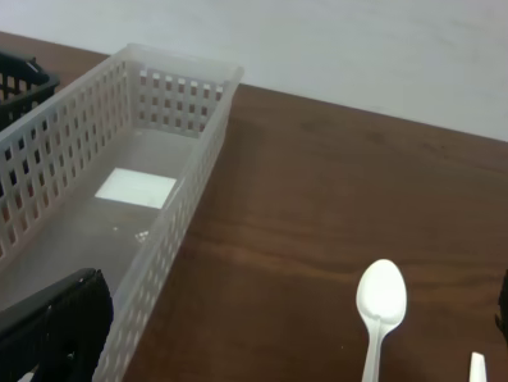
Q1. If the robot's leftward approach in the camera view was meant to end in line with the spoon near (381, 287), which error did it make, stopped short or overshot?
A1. Overshot

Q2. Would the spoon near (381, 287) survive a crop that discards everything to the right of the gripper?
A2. No

